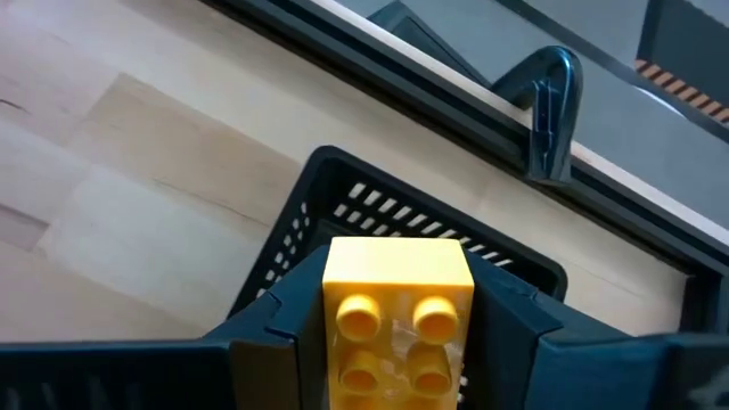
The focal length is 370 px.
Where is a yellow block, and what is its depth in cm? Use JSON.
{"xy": [395, 280], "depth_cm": 8.2}
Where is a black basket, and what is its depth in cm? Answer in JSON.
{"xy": [350, 199], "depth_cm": 15.6}
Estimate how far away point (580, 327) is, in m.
0.063
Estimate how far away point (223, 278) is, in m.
0.170
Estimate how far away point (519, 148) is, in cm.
20.5
